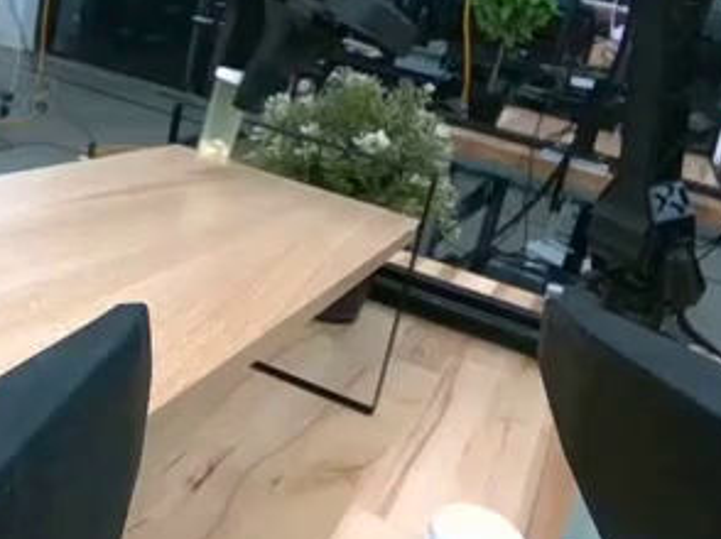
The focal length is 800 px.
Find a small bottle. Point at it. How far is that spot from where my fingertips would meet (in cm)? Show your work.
Where the fingertips would meet: at (346, 337), depth: about 11.0 cm
Small bottle: at (219, 116), depth: about 52.2 cm
Ahead = object depth - fingertip depth = 52.2 - 11.0 = 41.2 cm
Right of the fingertips: about -4.5 cm
Down from the fingertips: about -7.3 cm
Straight-line distance = sqrt(ahead^2 + right^2 + down^2) = sqrt(41.2^2 + (-4.5)^2 + (-7.3)^2) = 42.1 cm
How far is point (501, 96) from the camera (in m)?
2.442
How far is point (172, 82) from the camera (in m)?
4.606
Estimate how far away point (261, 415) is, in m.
0.541
